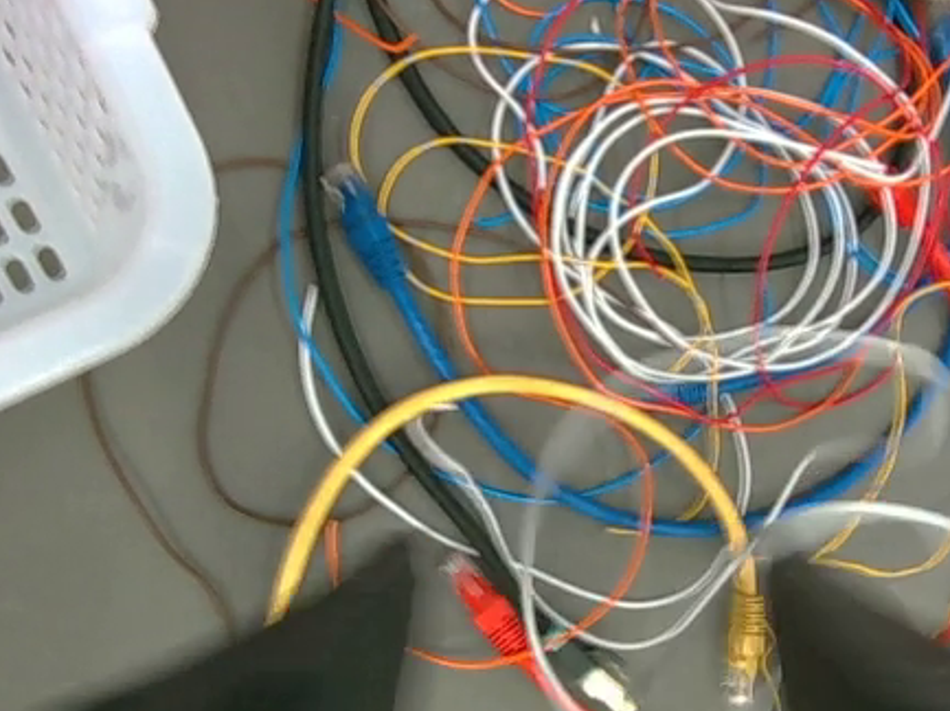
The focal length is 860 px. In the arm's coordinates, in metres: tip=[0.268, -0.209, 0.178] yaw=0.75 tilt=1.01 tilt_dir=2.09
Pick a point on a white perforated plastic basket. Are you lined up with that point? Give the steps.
White perforated plastic basket: at (40, 200)
Going straight down, the gripper lands at: (437, 537)
Gap right in the image ≈ -0.125 m
Gap up in the image ≈ 0.104 m
Image right, in the arm's axes = (cos(yaw), sin(yaw)) = (cos(0.75), sin(0.75)) = (0.732, 0.682)
Image up, in the arm's axes = (-sin(yaw), cos(yaw)) = (-0.682, 0.732)
Move = gap right · image right + gap up · image up = -0.125 · (0.732, 0.682) + 0.104 · (-0.682, 0.732) = (-0.162, -0.009) m
New position = tip + move = (0.268, -0.209) + (-0.162, -0.009) = (0.106, -0.218) m
Length of the move = √((-0.162)² + (-0.009)²) = 0.162 m
Lined up (within 0.02 m)? 0.162 ≥ 0.02, so no
